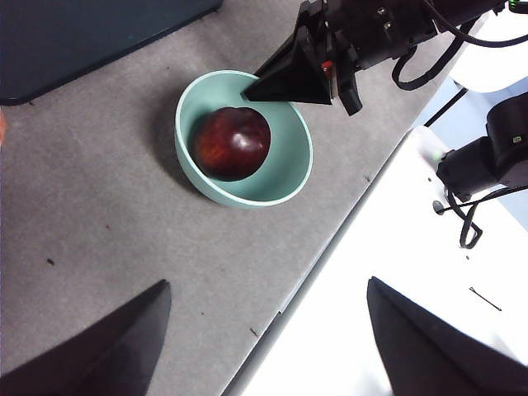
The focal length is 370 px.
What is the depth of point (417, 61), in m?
0.56
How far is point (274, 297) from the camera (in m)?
0.32
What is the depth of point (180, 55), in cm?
36.2
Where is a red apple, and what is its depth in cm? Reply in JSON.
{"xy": [232, 142], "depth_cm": 29.0}
